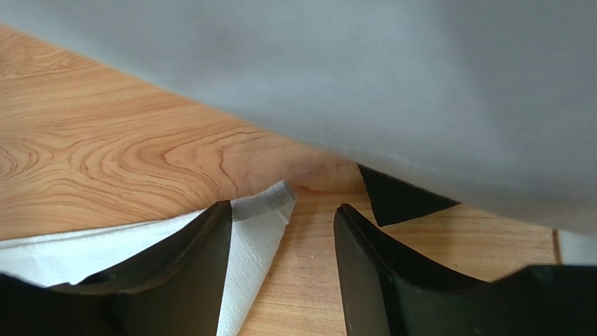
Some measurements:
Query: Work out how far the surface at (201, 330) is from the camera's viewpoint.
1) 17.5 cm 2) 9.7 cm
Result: 2)
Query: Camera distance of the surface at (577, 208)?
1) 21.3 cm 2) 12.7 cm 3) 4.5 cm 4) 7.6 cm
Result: 2)
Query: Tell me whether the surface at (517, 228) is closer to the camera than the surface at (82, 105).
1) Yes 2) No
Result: 1)
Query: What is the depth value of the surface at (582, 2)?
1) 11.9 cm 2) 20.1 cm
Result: 1)
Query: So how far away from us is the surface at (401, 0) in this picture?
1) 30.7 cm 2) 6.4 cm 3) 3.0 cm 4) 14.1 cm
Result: 4)
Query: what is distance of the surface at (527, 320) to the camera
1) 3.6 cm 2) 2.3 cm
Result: 1)
